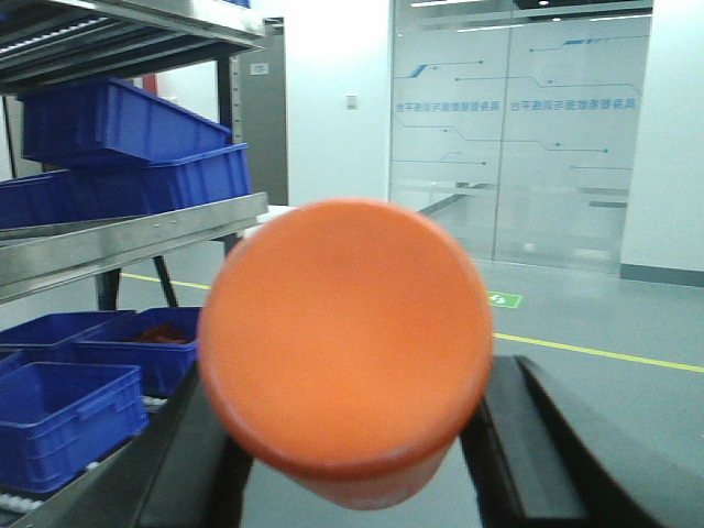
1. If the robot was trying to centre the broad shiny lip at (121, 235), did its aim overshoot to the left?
No.
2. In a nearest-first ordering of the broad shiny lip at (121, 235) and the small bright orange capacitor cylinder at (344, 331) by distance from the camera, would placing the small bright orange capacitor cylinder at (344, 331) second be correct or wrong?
Wrong.
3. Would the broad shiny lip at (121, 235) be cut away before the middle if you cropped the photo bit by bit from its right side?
No.
